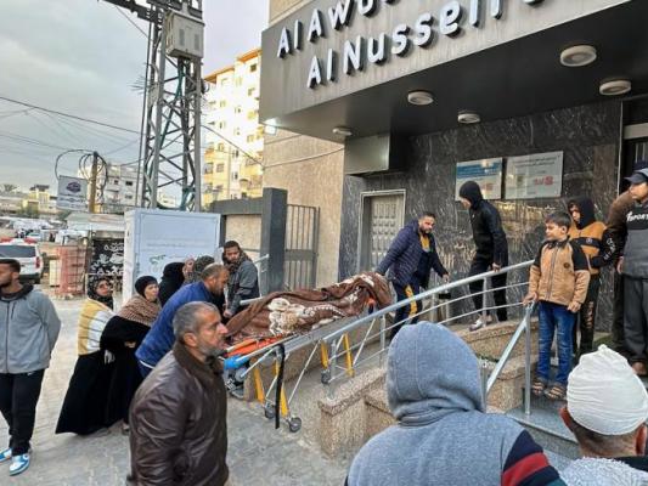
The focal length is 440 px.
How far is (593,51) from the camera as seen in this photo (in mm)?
3698

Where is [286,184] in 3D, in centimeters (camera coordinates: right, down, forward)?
(-84, -130, 967)

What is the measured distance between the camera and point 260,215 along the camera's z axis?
898 cm

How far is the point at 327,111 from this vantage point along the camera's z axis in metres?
5.92

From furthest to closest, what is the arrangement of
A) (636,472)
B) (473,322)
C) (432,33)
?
(473,322) → (432,33) → (636,472)

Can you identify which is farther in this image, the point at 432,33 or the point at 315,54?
the point at 315,54

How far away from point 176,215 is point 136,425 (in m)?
5.75

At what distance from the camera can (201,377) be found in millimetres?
2227

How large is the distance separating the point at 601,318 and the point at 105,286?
19.5ft

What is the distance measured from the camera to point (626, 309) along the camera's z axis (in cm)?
357

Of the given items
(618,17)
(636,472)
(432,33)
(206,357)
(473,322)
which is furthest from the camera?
(473,322)

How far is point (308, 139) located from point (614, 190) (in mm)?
5713

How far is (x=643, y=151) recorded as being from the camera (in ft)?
16.3

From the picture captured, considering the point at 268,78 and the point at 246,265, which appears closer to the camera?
the point at 246,265

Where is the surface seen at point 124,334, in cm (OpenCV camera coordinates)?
(-190, 88, 415)

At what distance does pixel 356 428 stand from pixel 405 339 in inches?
114

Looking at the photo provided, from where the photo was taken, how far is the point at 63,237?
28.1 m

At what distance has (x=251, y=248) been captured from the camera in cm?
924

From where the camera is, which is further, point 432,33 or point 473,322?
point 473,322

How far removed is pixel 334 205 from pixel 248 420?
498cm

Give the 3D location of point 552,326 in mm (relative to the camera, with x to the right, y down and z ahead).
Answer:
(1864, 680, 3613)

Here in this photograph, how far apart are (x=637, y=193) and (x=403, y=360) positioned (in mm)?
3339

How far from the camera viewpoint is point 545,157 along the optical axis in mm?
5623
